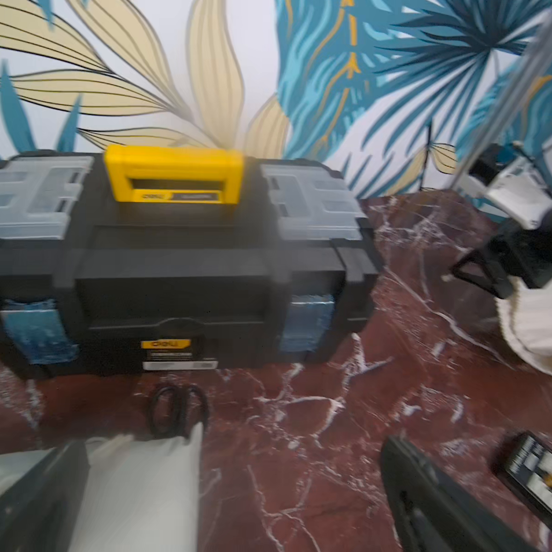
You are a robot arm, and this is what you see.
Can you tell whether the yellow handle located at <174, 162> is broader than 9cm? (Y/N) N.
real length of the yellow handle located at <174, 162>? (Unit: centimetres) 12.1cm.
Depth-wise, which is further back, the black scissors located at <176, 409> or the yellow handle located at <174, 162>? The black scissors.
